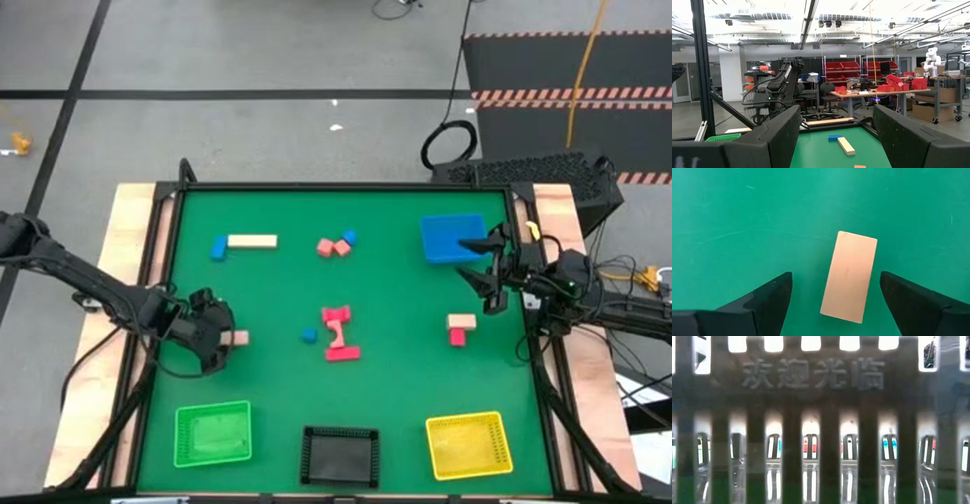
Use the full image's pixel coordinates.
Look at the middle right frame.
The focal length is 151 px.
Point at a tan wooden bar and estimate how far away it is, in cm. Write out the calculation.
Pixel: (849, 277)
Edges: (840, 318), (859, 235)
Size in the image = sqrt((859 - 840)^2 + (318 - 235)^2) = 85 px
Physical size: about 5.8 cm
Distance = focal length * physical size / size in the image = 151 * 5.8 / 85 = 10.3 cm
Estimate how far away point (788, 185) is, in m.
0.134
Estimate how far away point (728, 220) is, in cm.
13.0
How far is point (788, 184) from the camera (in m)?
0.134
